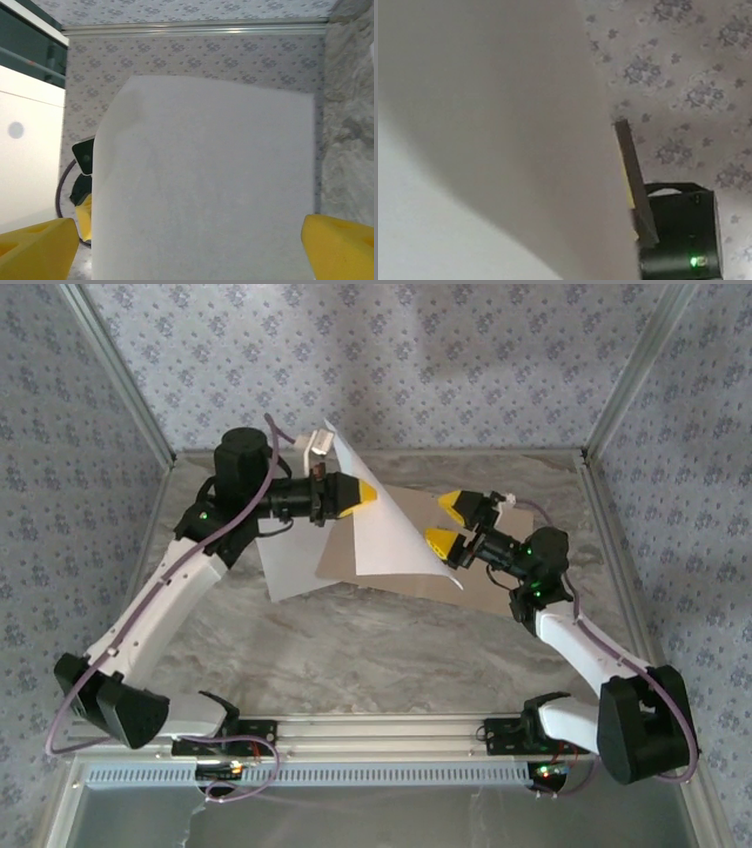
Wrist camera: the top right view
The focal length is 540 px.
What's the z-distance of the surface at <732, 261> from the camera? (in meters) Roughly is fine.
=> about 0.73 m
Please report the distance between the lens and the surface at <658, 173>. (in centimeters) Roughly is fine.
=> about 73 cm
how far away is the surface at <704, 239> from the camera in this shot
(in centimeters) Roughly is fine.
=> about 32 cm
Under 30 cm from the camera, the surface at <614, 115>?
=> nope
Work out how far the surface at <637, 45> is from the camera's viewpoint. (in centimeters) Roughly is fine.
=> about 70 cm
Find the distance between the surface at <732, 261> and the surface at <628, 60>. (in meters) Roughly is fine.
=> about 0.31 m
